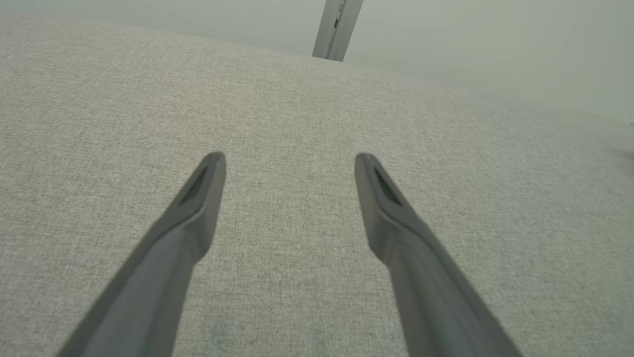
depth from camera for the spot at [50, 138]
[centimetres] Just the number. 19.7
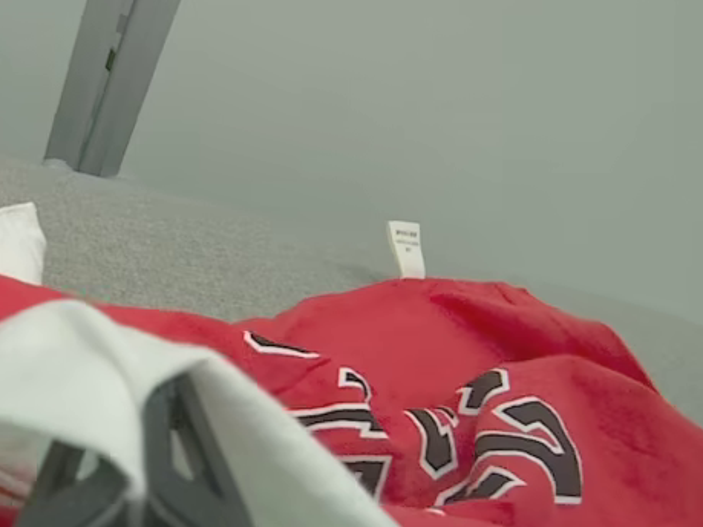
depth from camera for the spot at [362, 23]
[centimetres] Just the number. 74.5
